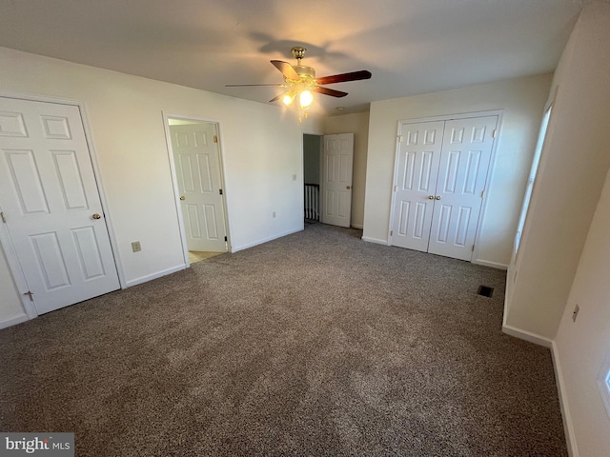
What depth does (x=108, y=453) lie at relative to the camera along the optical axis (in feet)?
4.16

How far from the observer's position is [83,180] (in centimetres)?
252

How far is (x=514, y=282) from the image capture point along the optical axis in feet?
7.28

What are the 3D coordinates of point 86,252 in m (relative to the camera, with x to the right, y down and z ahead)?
(-2.39, 0.27, 2.64)

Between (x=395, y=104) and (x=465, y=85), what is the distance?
0.94 metres

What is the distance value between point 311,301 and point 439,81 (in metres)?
3.05

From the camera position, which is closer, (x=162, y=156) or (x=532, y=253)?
(x=532, y=253)

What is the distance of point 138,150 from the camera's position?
2.86m

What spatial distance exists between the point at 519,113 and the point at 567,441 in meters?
3.26

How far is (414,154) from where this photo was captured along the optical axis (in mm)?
3793

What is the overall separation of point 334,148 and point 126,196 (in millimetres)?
3926

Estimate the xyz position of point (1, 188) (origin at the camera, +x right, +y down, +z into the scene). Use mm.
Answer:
(-2666, -356, 2123)

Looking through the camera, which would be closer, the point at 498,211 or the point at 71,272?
the point at 71,272

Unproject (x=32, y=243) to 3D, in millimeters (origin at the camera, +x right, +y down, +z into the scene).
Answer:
(-2621, 142, 2328)

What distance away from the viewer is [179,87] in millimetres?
3059

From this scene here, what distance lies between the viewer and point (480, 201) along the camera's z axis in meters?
3.36

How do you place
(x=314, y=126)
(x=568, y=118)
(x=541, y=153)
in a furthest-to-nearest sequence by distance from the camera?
(x=314, y=126) > (x=541, y=153) > (x=568, y=118)

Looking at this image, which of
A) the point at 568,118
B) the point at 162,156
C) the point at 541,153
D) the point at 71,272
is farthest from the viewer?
the point at 162,156

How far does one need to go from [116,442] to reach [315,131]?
17.1ft

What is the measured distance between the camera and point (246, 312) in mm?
2467

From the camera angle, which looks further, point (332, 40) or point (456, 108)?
point (456, 108)

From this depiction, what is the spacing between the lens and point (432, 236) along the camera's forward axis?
152 inches

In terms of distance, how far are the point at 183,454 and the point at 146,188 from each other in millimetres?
2751
